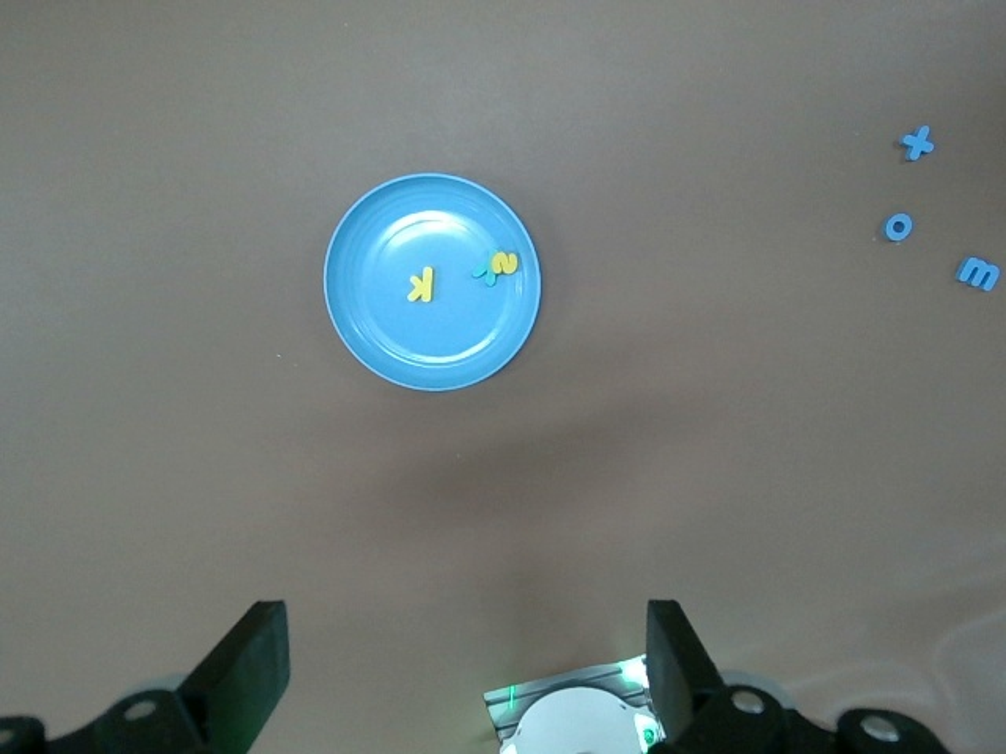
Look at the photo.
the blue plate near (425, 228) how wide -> about 0.198 metres
